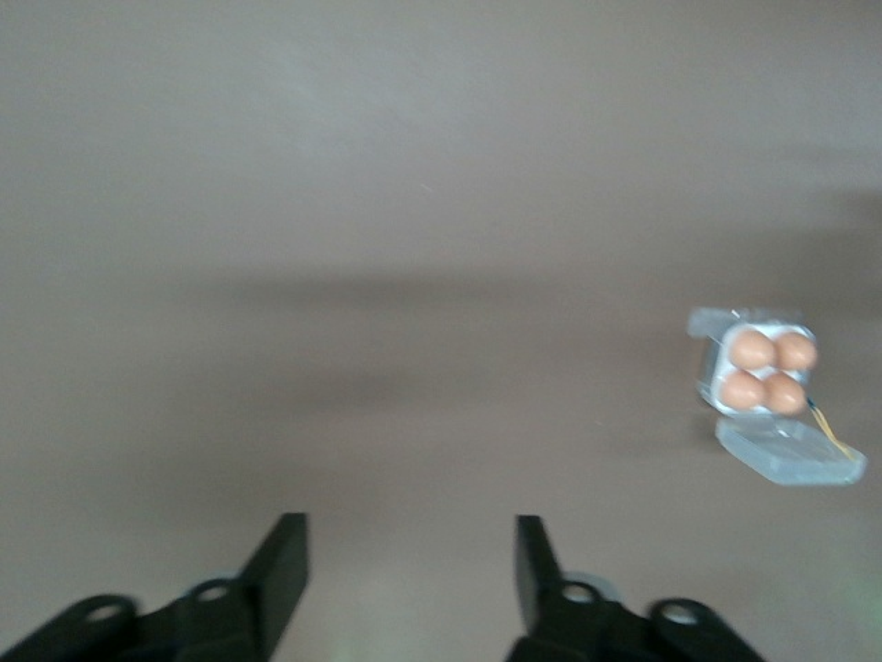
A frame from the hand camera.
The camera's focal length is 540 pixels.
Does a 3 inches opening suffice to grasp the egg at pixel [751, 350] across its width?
yes
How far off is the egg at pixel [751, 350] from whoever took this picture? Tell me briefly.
The estimated depth of the egg at pixel [751, 350] from the camera is 53 centimetres.
